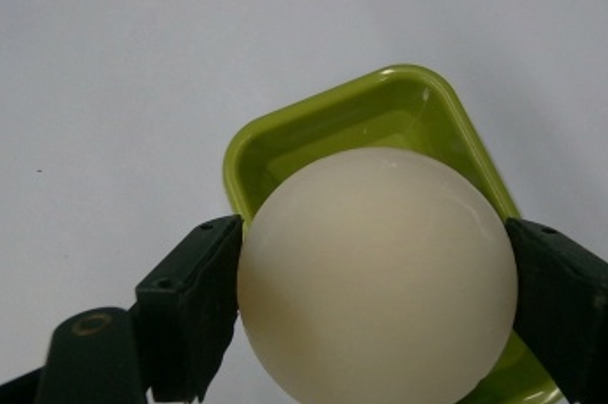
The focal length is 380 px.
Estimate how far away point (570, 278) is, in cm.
7.0
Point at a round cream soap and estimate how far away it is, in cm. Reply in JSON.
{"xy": [378, 278], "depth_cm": 7.8}
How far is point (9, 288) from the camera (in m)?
0.174
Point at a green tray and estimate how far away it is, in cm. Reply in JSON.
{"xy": [394, 109], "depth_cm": 15.8}
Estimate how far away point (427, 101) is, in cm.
14.8
